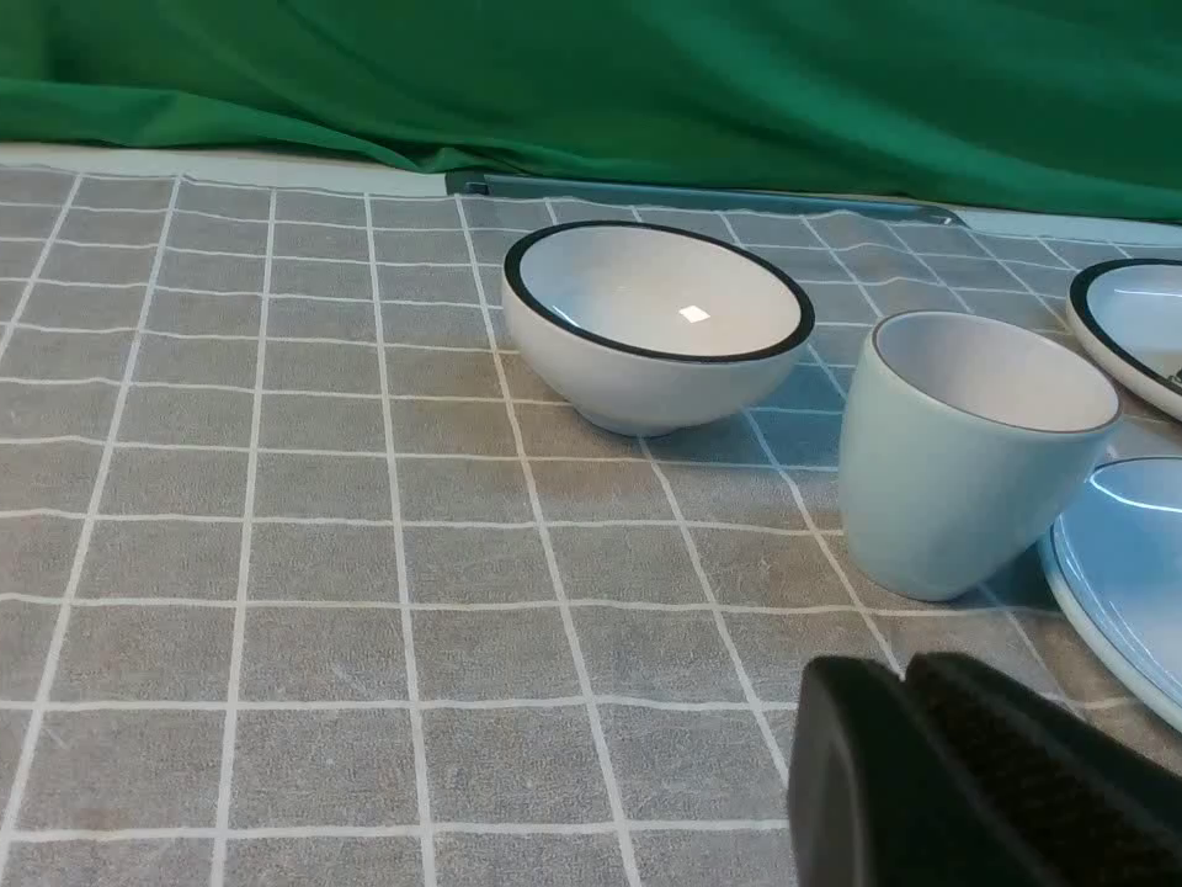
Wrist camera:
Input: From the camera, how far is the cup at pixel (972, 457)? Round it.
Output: about 32 centimeters
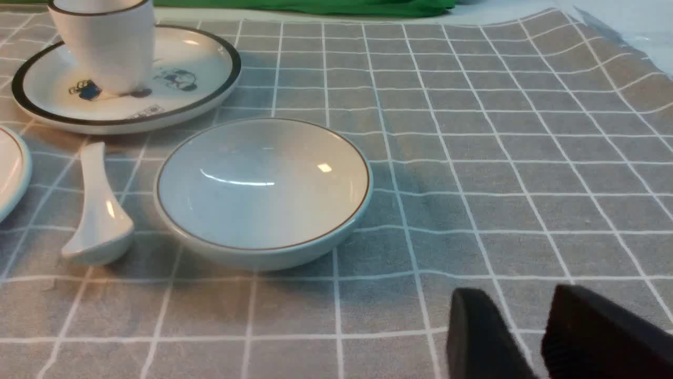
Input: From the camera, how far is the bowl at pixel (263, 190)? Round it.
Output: about 32 centimeters
